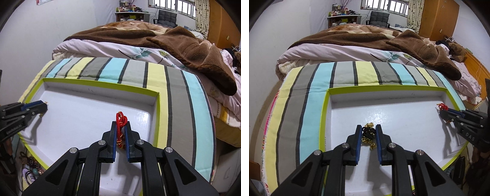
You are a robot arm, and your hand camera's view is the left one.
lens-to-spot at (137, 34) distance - 19 inches
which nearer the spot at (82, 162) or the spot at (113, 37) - the spot at (82, 162)
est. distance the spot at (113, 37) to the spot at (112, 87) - 21 inches
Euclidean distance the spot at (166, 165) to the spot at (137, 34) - 25 inches
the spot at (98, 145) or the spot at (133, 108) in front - the spot at (98, 145)
